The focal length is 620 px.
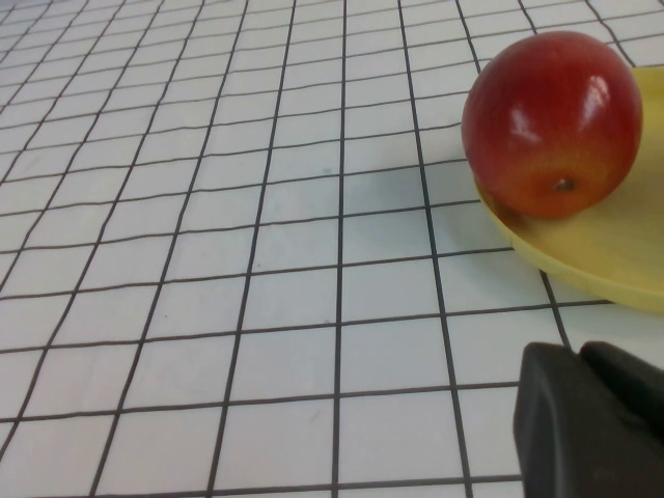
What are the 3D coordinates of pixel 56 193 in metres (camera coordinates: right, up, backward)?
(-0.182, 0.043, -0.424)

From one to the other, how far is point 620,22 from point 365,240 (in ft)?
0.936

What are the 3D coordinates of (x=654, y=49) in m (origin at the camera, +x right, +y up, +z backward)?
(0.220, 0.141, -0.427)

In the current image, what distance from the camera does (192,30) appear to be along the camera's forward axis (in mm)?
597

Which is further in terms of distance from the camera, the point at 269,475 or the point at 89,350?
the point at 89,350

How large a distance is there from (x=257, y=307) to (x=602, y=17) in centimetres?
35.6

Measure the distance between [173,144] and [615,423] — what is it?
40.5 centimetres

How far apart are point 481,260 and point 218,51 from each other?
1.144 ft

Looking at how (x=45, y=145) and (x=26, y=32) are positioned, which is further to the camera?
(x=26, y=32)

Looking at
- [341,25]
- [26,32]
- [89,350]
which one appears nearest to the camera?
[89,350]

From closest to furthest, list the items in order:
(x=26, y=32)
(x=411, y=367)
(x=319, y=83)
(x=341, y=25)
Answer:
(x=411, y=367) → (x=319, y=83) → (x=341, y=25) → (x=26, y=32)

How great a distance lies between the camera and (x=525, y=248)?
286 mm

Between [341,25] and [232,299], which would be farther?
[341,25]

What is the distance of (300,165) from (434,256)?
123mm

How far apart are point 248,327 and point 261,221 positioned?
0.081 meters

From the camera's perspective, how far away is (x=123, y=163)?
0.438 meters

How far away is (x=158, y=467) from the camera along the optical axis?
0.838ft

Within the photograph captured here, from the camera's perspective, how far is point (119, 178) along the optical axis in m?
0.424

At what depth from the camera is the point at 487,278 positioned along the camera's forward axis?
29.9cm

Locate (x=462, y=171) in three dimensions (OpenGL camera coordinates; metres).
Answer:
(0.078, 0.050, -0.364)

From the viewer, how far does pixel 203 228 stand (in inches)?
14.48

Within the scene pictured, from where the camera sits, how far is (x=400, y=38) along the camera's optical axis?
505mm

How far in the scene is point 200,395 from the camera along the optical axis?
278mm
